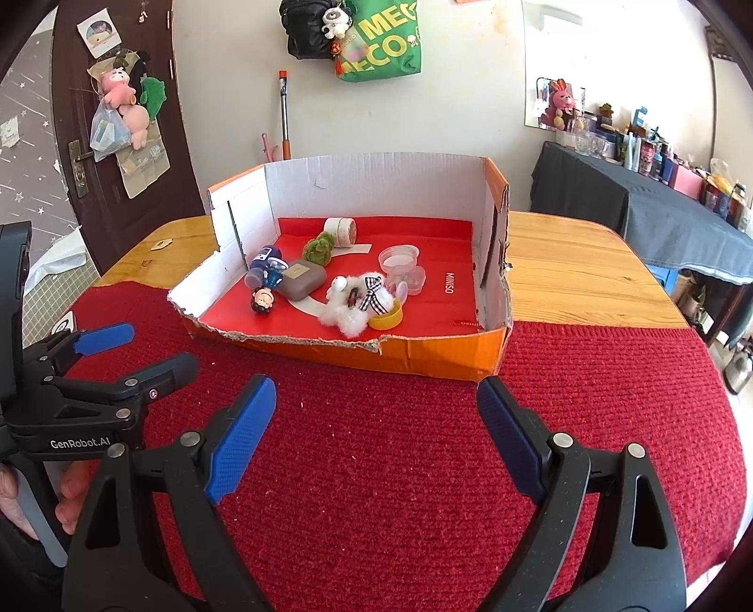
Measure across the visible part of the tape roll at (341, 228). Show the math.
Actual size ≈ 3.5 cm
Edge pixels: (340, 217), (340, 247)
Apparent size = 247 − 217 = 30 px
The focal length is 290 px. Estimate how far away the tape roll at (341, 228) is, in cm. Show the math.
Distance from the camera = focal length × actual size ÷ apparent size = 290 × 3.5 ÷ 30 = 33.8 cm
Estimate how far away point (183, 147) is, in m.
1.226
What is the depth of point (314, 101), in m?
1.060
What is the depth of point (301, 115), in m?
1.109
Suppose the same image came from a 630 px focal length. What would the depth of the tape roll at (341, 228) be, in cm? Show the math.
Distance from the camera = focal length × actual size ÷ apparent size = 630 × 3.5 ÷ 30 = 73.5 cm
